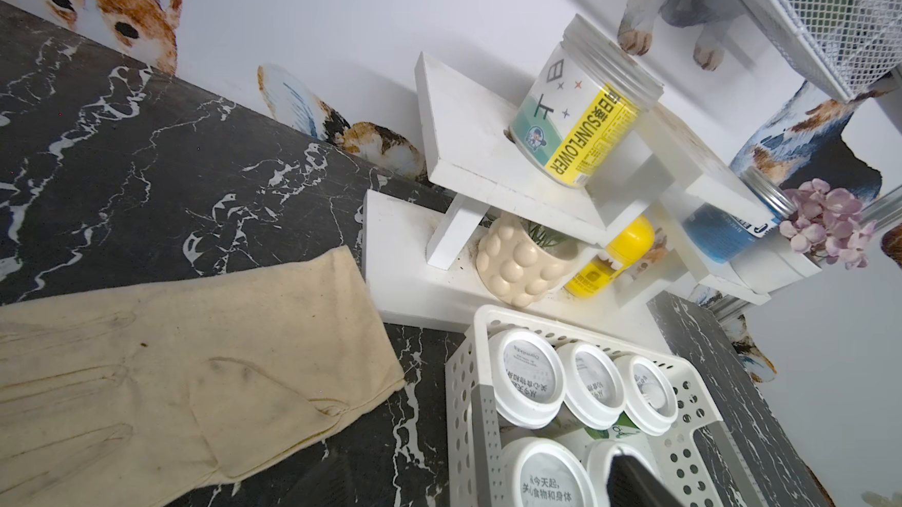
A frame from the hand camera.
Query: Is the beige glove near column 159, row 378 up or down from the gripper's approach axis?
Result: Down.
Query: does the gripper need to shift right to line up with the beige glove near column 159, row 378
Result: Nope.
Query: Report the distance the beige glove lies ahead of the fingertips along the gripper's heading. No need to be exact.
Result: 87 mm.
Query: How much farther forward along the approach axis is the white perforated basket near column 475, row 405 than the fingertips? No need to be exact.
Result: 110 mm.
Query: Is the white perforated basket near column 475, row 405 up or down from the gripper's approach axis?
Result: Down.
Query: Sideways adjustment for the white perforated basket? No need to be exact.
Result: Left 6 mm.
